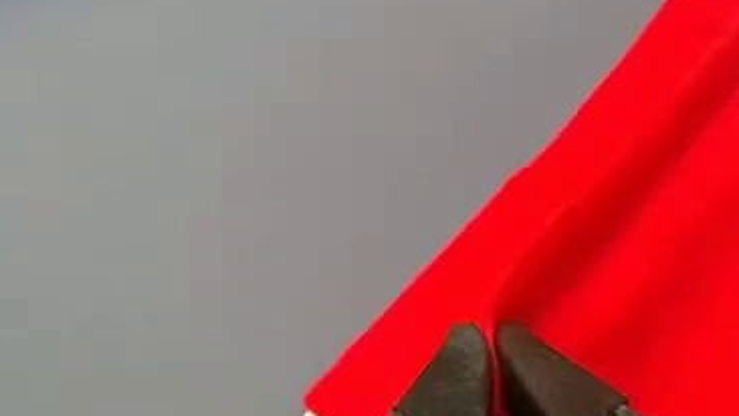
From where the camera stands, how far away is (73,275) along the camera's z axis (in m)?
0.255

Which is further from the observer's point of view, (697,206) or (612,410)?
(697,206)

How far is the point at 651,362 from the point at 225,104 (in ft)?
0.649

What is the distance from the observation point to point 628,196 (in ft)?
0.713

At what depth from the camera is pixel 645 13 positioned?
29.5cm

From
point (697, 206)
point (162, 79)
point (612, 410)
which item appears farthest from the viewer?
point (162, 79)

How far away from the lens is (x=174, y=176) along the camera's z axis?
27.2 cm

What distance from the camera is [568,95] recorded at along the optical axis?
0.277m

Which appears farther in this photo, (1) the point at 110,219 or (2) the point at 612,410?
(1) the point at 110,219

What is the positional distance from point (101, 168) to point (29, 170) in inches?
1.18

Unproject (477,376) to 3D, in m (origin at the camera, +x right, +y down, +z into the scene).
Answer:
(0.014, 0.021, 0.080)

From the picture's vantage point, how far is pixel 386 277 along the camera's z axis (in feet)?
0.802

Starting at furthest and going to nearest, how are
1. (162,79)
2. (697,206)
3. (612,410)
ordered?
1. (162,79)
2. (697,206)
3. (612,410)

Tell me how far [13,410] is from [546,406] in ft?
0.723

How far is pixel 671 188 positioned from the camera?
0.219 metres

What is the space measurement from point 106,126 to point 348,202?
110 millimetres

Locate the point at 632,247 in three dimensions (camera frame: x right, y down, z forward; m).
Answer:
(0.088, 0.013, 0.212)

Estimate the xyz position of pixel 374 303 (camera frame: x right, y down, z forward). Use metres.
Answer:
(0.002, 0.035, 0.240)

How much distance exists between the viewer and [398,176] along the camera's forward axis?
10.42 inches

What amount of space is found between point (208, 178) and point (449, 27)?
12.6 cm

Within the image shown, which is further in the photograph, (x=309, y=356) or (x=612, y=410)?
(x=309, y=356)

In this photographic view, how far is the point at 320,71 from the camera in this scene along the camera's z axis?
29.2 cm

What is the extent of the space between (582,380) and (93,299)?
0.215 meters
